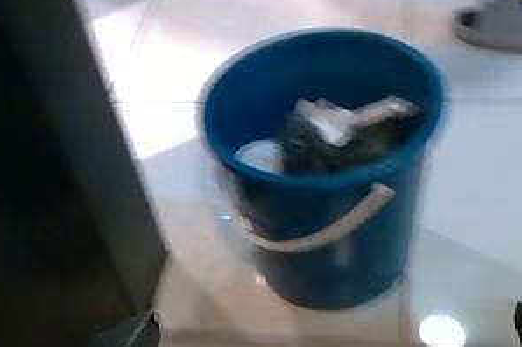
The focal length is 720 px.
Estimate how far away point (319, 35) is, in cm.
93.1
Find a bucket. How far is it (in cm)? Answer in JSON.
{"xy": [331, 233], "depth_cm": 79.6}
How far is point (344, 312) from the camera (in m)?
0.968
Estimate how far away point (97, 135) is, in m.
0.822
